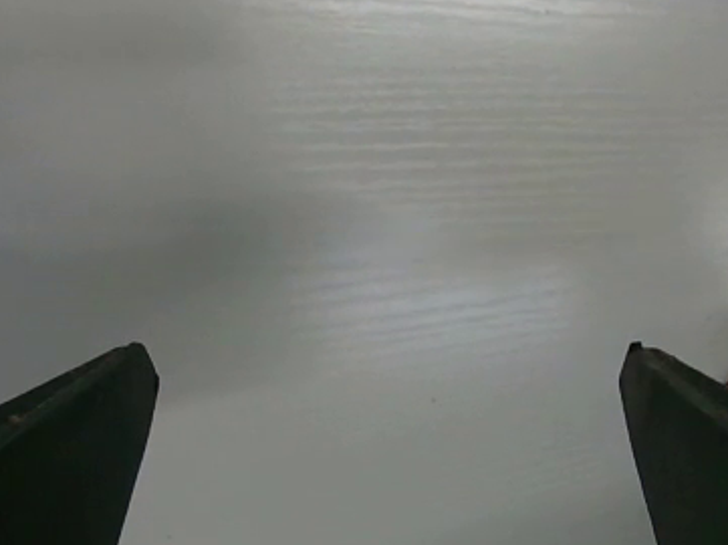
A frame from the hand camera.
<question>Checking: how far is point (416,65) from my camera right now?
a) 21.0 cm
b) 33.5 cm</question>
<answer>a</answer>
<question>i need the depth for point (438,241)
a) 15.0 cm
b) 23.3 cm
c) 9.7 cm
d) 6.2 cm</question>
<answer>b</answer>
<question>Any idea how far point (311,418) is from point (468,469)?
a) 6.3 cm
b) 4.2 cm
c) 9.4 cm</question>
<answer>a</answer>
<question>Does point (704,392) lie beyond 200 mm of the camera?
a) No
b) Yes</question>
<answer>a</answer>
